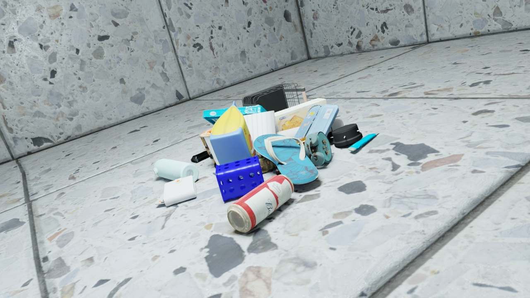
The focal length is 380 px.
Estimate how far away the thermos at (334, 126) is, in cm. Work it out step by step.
Opposite edges: (279, 134), (342, 120)
Actual size parallel to the image plane ≈ 22.0 cm
Apparent size = √((342 − 279)² + (134 − 120)²) = 65 px
Distance = focal length × actual size ÷ apparent size = 380 × 22.0 ÷ 65 = 128.6 cm
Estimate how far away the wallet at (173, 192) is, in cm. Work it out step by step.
Opposite edges: (155, 203), (195, 190)
Actual size parallel to the image plane ≈ 12.1 cm
Apparent size = √((195 − 155)² + (203 − 190)²) = 42 px
Distance = focal length × actual size ÷ apparent size = 380 × 12.1 ÷ 42 = 109.5 cm
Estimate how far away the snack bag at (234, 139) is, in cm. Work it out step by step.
Opposite edges: (231, 105), (245, 159)
Actual size parallel to the image plane ≈ 16.8 cm
Apparent size = √((245 − 231)² + (159 − 105)²) = 56 px
Distance = focal length × actual size ÷ apparent size = 380 × 16.8 ÷ 56 = 114.0 cm
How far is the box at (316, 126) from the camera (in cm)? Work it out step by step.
Opposite edges: (324, 104), (303, 140)
Actual size parallel to the image plane ≈ 13.4 cm
Apparent size = √((324 − 303)² + (140 − 104)²) = 42 px
Distance = focal length × actual size ÷ apparent size = 380 × 13.4 ÷ 42 = 121.2 cm
